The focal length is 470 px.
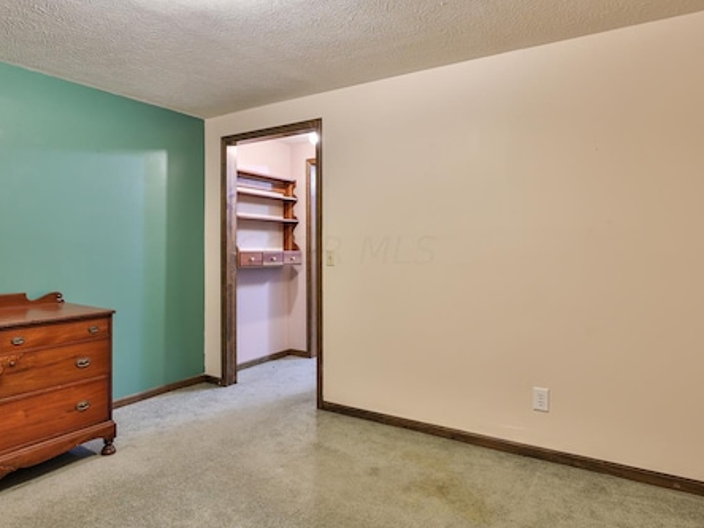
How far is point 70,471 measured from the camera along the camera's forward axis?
2397mm

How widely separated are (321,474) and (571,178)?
2005 mm

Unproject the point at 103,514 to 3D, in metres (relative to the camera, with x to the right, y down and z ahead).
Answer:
(-1.07, 1.08, 2.02)

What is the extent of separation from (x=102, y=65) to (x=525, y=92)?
2.47 m

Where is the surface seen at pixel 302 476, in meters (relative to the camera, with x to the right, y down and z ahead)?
(-0.25, 1.06, 2.37)

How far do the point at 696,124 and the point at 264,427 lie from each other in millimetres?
2851

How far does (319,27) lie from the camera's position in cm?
230

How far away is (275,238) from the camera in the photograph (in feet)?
15.8

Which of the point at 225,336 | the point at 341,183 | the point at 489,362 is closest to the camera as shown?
the point at 489,362

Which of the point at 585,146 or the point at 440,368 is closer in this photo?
the point at 585,146

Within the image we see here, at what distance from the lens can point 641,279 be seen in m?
2.35

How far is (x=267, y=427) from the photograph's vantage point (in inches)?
118

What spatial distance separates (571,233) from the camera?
2503mm

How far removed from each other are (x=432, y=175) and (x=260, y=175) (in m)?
2.06

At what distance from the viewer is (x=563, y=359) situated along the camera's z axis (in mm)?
2547

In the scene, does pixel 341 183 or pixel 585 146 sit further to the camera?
pixel 341 183

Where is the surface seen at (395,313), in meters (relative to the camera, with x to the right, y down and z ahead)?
(0.28, 0.32, 3.08)

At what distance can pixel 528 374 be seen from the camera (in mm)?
2642

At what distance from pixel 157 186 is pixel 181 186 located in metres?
0.23

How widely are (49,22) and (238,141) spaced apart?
1.70 m

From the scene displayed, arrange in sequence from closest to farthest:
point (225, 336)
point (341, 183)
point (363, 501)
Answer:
1. point (363, 501)
2. point (341, 183)
3. point (225, 336)

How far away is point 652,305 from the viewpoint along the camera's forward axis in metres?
2.33

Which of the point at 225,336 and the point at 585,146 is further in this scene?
the point at 225,336
